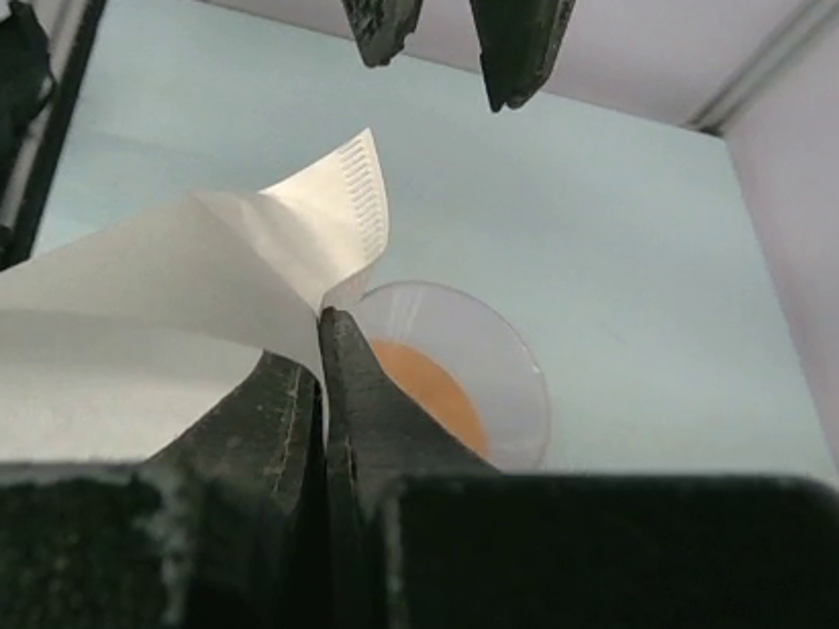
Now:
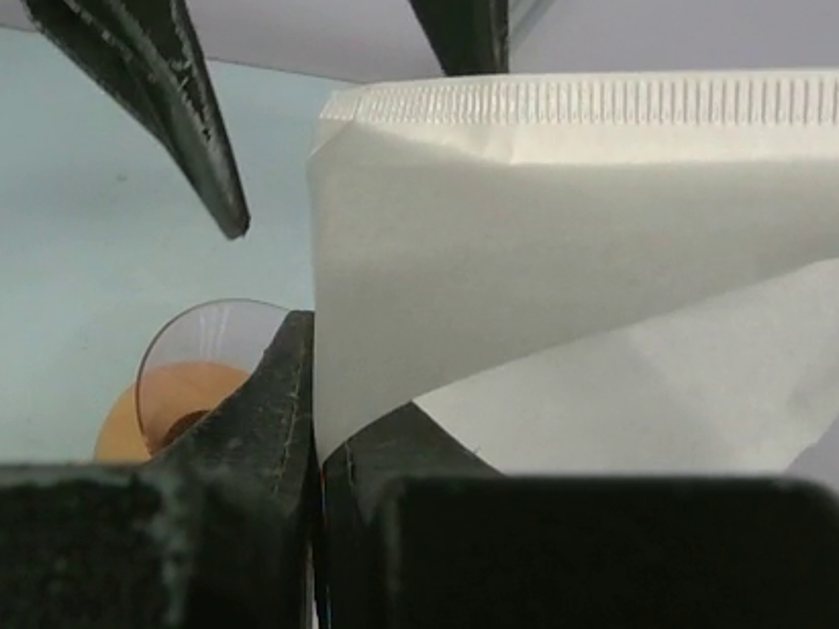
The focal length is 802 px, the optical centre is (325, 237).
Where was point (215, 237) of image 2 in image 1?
[421, 234]
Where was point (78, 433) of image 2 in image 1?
hidden
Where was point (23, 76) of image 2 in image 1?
[267, 61]
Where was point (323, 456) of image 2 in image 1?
on the gripper
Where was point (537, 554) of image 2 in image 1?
on the gripper
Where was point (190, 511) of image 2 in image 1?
on the gripper
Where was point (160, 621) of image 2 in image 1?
on the gripper
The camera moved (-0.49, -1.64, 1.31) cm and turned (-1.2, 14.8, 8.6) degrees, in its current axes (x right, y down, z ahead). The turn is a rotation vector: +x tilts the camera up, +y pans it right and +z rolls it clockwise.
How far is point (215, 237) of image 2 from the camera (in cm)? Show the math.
Same point in image 1: (421, 234)
Lens distortion: small
With the camera's turn undone = (421, 234) rotated by (1.2, -14.8, -8.6) degrees = (211, 218)
Parallax in y = 218 - 237 = -19 px
Pixels from centre = 218 - 237 = -19 px
Depth = (focal length * move down - pixels from centre * move ahead) / parallax = (802 * (-1.64) - (-19) * 1.31) / (-19) = (-1315.28 - (-24.89)) / (-19) = -1290.39 / (-19) = 67.9 cm
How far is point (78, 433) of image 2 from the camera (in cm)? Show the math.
Same point in image 1: hidden, so can't triangulate
Estimated depth ≈ 54.1 cm
